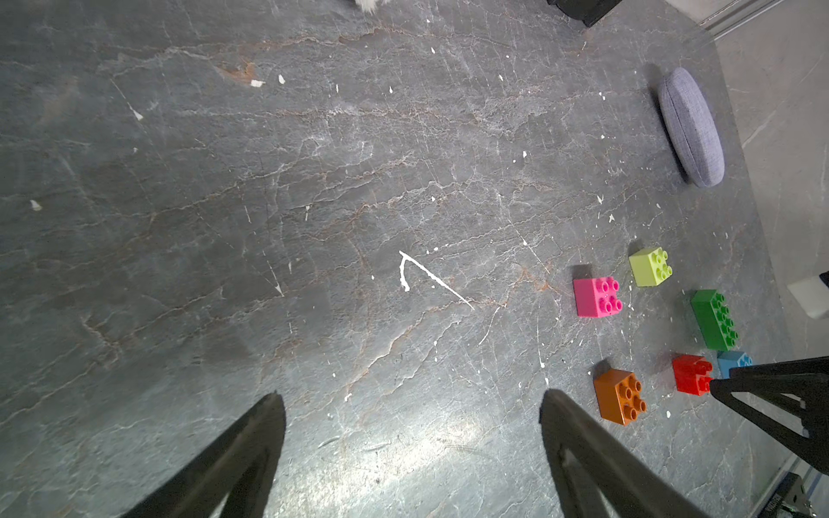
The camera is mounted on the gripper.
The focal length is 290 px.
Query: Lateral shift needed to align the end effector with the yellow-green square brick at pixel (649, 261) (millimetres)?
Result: 246 mm to the right
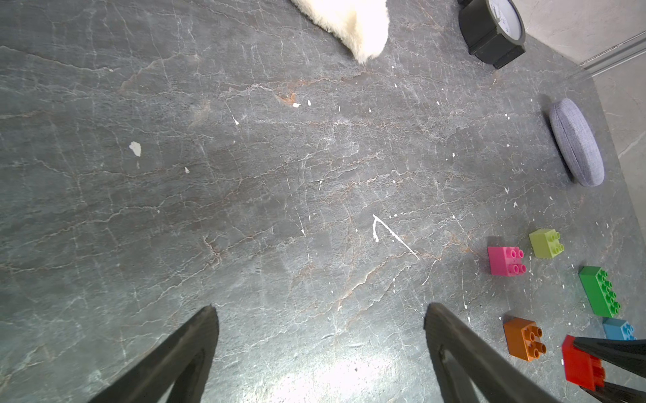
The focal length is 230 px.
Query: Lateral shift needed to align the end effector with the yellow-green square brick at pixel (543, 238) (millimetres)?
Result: 310 mm to the right
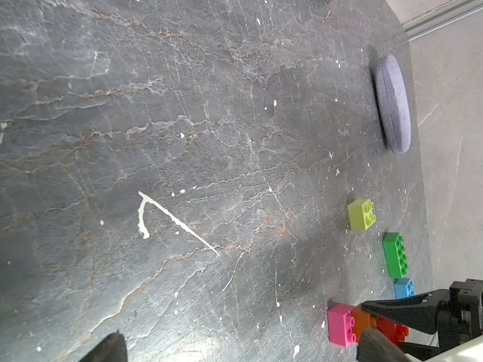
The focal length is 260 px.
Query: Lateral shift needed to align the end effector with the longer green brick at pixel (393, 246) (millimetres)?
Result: 244 mm to the right
